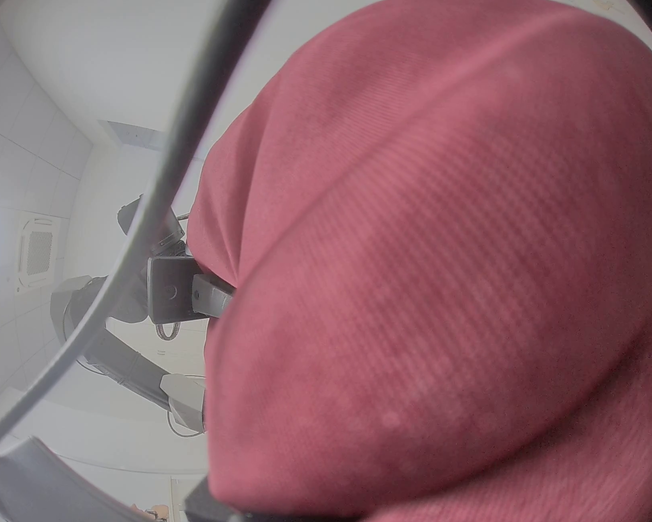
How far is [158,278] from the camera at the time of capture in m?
0.122

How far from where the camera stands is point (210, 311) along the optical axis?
0.395 feet

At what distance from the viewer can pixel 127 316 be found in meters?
0.188

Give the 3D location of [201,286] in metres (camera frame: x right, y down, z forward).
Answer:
(-0.084, 0.016, 0.126)

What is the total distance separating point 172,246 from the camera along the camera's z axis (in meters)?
0.191

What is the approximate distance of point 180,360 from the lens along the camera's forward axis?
2407 mm

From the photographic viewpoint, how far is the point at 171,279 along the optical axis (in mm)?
128

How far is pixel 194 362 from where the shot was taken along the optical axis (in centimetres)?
250.6

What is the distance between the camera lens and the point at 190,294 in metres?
0.137

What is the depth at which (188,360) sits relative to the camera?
2.470 metres
